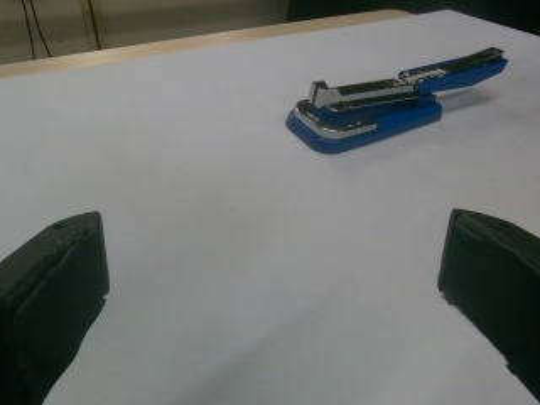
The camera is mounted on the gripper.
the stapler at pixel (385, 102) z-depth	29.5 cm
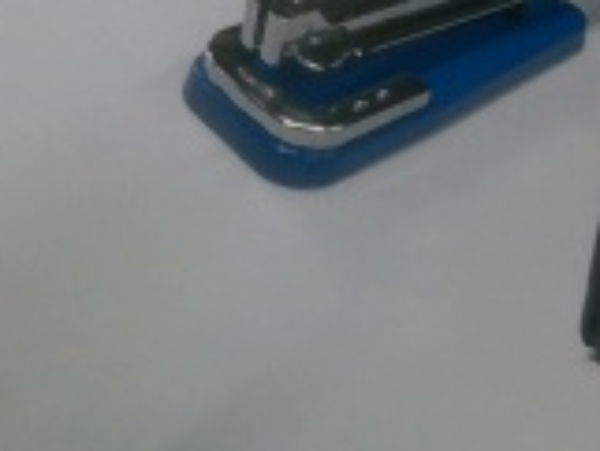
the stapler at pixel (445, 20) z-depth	24.3 cm
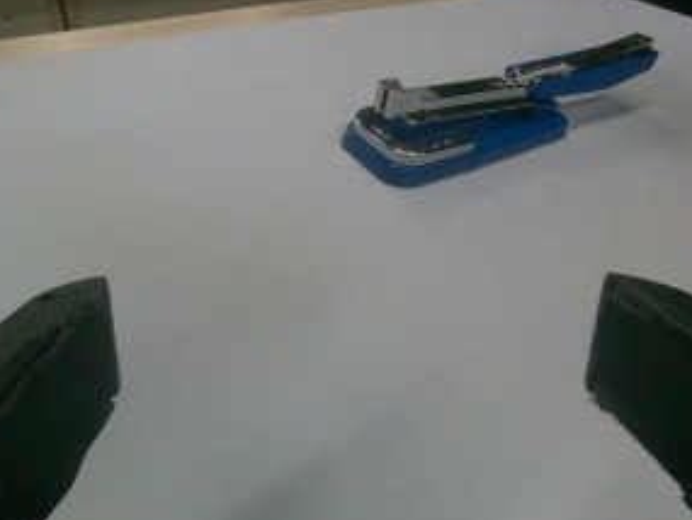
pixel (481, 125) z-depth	29.7 cm
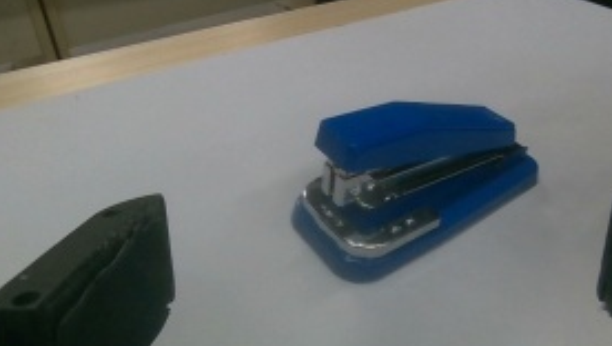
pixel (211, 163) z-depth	26.6 cm
